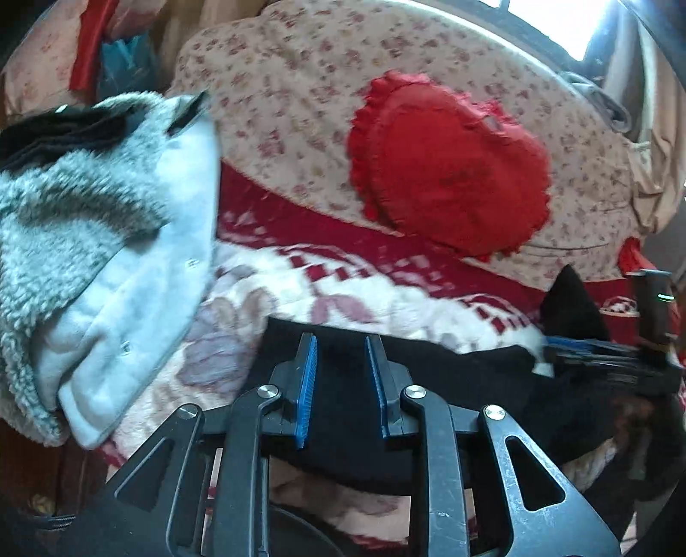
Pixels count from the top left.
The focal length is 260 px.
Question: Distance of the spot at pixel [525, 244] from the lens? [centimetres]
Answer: 52.1

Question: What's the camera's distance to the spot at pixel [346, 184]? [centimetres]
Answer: 51.0

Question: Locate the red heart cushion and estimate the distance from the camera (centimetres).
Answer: [450, 167], 38.0 centimeters

